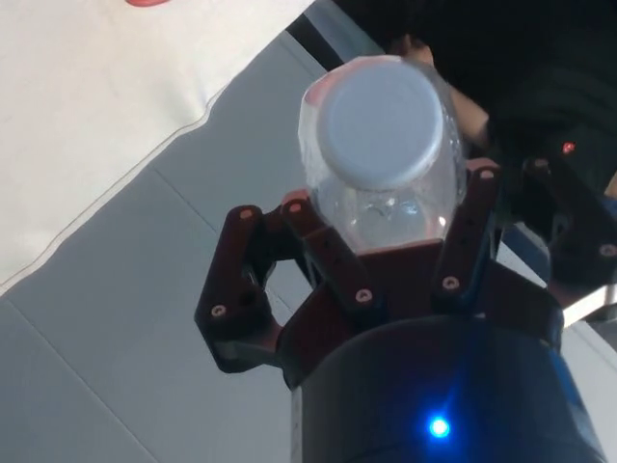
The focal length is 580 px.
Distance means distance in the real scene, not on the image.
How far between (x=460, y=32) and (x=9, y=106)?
48.71 inches

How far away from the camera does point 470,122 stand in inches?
58.95

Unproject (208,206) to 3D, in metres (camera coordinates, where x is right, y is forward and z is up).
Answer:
(-0.202, 1.163, 0.069)

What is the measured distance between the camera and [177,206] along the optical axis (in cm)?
116.9

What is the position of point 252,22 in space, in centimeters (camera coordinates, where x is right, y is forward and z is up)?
(-5.5, 55.1, 20.4)

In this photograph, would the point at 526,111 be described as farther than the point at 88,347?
Yes

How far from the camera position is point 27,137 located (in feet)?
1.39

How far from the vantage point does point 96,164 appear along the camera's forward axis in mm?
533

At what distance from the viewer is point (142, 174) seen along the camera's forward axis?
1.19 meters

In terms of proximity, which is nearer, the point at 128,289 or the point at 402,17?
the point at 128,289

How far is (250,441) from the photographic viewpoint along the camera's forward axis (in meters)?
1.08

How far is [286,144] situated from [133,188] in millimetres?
322

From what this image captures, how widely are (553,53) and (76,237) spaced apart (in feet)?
3.65

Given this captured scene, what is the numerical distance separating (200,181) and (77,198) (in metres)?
0.62

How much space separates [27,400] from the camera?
1135 mm

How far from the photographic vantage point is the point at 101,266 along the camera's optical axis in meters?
1.16

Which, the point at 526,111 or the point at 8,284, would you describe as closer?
the point at 8,284

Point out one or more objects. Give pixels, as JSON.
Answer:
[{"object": "white cap", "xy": [379, 121]}]
